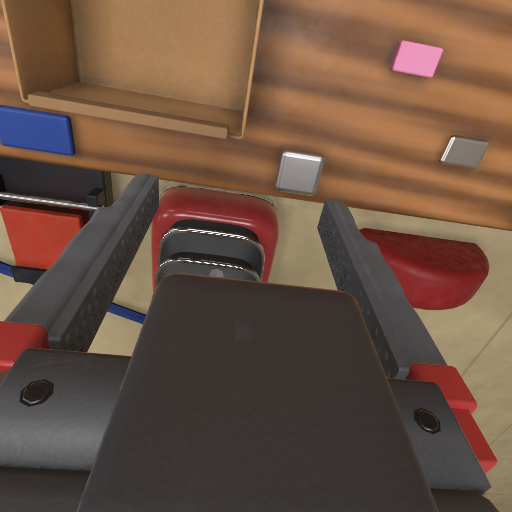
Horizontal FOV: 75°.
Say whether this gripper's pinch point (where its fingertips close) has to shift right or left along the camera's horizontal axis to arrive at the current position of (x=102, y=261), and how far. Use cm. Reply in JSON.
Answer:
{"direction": "left", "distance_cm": 3.9}

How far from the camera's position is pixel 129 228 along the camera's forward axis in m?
0.120

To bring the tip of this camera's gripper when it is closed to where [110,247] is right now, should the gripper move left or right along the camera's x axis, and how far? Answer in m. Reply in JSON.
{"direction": "left", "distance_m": 0.039}

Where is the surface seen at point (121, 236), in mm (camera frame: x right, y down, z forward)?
(-45, -7, 112)

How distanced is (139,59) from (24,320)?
39.4 cm

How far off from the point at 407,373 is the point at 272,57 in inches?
15.57

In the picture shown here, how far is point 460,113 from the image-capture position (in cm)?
42.1

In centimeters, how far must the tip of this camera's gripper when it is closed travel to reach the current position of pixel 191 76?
29.8

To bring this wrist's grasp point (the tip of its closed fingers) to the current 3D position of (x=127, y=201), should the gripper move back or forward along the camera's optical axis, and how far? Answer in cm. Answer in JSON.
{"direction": "back", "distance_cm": 3.5}

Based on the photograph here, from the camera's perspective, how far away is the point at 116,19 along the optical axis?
0.360 m

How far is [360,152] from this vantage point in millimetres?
447

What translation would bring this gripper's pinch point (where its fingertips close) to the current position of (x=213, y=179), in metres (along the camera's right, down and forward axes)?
(-0.052, -0.080, 0.299)

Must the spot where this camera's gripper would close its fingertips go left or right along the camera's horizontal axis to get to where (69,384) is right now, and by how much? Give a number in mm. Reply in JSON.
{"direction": "left", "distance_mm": 24}

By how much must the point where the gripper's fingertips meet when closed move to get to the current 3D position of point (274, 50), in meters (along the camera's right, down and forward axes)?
(0.028, -0.207, 0.214)

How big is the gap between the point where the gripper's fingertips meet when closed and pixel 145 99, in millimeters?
284

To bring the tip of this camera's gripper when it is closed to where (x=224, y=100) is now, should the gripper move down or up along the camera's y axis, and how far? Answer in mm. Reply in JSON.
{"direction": "up", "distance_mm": 162}

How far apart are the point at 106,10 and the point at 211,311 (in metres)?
0.438

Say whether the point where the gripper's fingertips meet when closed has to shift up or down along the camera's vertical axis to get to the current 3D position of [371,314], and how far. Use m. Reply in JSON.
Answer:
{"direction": "down", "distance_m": 0.044}

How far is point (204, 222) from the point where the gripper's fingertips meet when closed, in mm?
939

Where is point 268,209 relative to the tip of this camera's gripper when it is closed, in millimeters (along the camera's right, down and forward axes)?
(50, -135, 992)
